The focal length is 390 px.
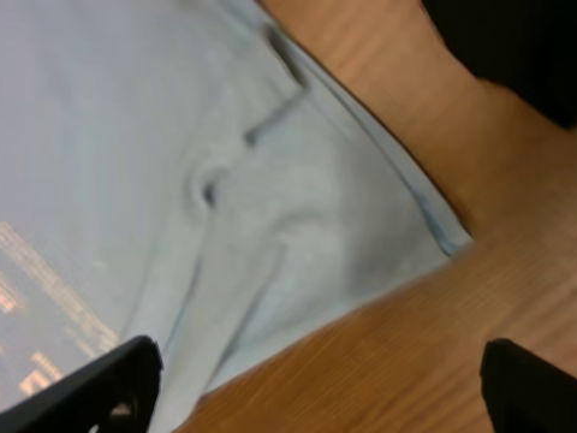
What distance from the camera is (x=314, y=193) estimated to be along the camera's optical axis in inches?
7.77

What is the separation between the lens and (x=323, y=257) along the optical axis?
20.8cm

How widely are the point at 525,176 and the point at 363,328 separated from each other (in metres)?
0.114

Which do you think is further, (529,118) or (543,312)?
(543,312)

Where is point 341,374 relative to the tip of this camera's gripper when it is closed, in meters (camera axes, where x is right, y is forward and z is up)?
(0.025, 0.137, -0.060)

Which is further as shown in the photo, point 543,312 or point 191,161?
point 191,161

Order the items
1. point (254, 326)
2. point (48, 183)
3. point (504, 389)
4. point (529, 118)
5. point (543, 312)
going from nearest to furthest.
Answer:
point (504, 389)
point (529, 118)
point (543, 312)
point (254, 326)
point (48, 183)

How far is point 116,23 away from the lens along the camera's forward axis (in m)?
0.209

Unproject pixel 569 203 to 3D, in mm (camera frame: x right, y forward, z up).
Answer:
(118, 154, 5)

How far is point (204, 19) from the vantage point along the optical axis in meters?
0.189

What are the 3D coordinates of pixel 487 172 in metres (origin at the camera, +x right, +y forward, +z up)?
(0.087, 0.163, 0.019)

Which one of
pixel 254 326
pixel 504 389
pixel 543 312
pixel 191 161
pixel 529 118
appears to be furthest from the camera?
pixel 254 326

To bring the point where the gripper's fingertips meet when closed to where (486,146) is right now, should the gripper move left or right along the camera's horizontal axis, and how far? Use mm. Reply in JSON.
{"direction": "right", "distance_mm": 77}

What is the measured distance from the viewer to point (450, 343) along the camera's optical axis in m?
0.198

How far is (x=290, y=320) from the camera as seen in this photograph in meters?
0.232

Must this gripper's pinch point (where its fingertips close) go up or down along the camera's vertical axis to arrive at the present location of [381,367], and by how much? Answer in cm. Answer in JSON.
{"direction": "down", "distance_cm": 5.2}

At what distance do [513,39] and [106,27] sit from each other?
0.647 ft

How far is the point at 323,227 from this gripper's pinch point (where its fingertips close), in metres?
0.112

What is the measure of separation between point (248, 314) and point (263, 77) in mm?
139

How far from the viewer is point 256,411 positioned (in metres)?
0.271

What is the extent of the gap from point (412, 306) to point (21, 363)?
355 mm

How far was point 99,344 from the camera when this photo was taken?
0.312m

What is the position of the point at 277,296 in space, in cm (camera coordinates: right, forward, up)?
(-0.6, 22.9, -4.7)

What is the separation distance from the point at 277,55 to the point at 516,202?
0.126m

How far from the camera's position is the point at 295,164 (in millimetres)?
196

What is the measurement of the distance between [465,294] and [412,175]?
0.215ft
